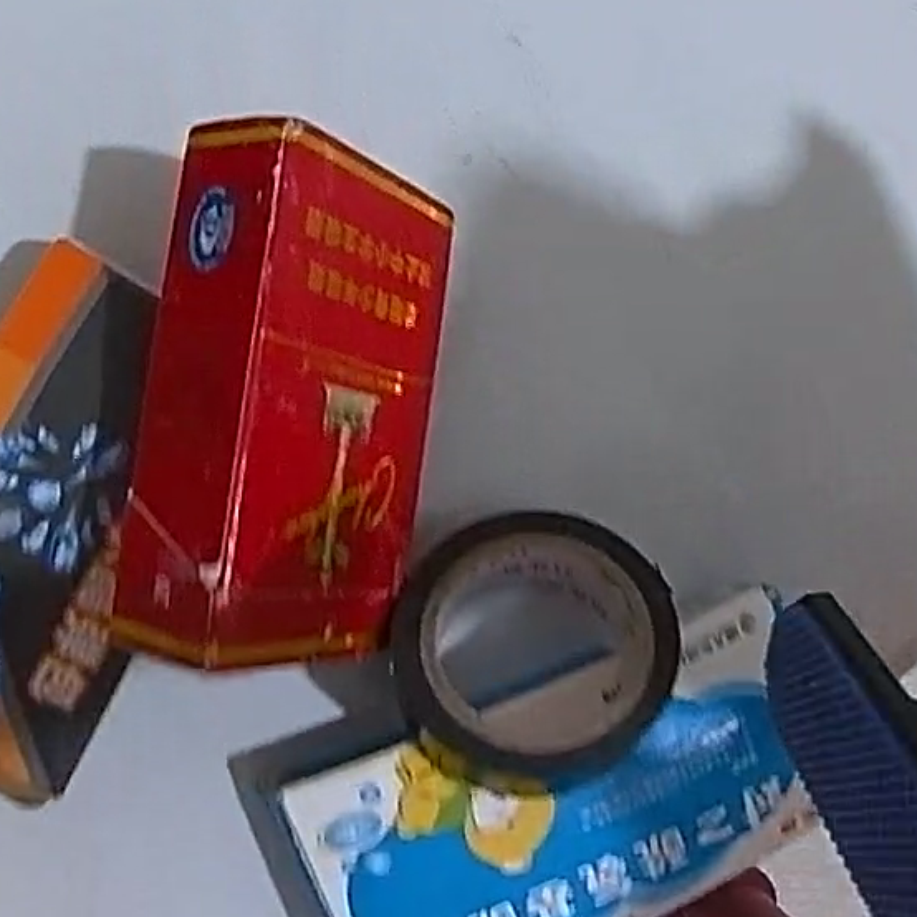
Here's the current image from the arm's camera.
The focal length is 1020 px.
The distance between the lens and the red box at (307, 268) is 16 centimeters.
The longest visible dimension of the red box at (307, 268) is 8 centimeters.
As the crow flies, the red box at (307, 268) to the black tape roll at (565, 732) is 9 centimeters.
The camera sees the black tape roll at (565, 732) at a depth of 17 centimeters.
